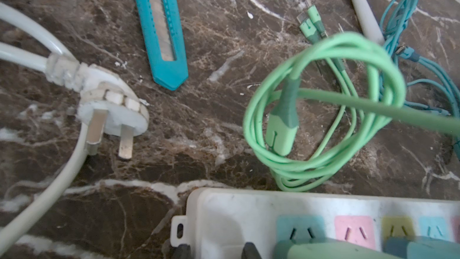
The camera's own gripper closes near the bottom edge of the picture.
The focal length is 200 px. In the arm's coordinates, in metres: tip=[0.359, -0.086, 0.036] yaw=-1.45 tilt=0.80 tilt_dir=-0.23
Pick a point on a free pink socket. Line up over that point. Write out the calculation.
Free pink socket: pixel (354, 227)
Spot straight below the gripper: (212, 257)
Error right in the image ≈ 0.092 m
Error up in the image ≈ 0.009 m
Image right, in the arm's axes = (cos(yaw), sin(yaw)) = (cos(-1.45), sin(-1.45)) = (0.121, -0.993)
Image up, in the arm's axes = (-sin(yaw), cos(yaw)) = (0.993, 0.121)
Move = error right × image right + error up × image up = 0.092 × (0.121, -0.993) + 0.009 × (0.993, 0.121) = (0.020, -0.090) m
Goal = tip + move = (0.359, -0.086) + (0.020, -0.090) = (0.379, -0.176) m
Distance to move = √(0.020² + (-0.090)²) = 0.092 m
Already lined up (within 0.02 m)? 0.092 ≥ 0.02, so no
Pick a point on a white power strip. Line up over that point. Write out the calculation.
White power strip: pixel (228, 218)
Spot straight below the gripper: (212, 257)
Error right in the image ≈ 0.006 m
Error up in the image ≈ 0.016 m
Image right, in the arm's axes = (cos(yaw), sin(yaw)) = (cos(-1.45), sin(-1.45)) = (0.121, -0.993)
Image up, in the arm's axes = (-sin(yaw), cos(yaw)) = (0.993, 0.121)
Move = error right × image right + error up × image up = 0.006 × (0.121, -0.993) + 0.016 × (0.993, 0.121) = (0.017, -0.004) m
Goal = tip + move = (0.359, -0.086) + (0.017, -0.004) = (0.376, -0.090) m
Distance to move = √(0.017² + (-0.004)²) = 0.017 m
Already lined up (within 0.02 m)? 0.017 < 0.02, so yes
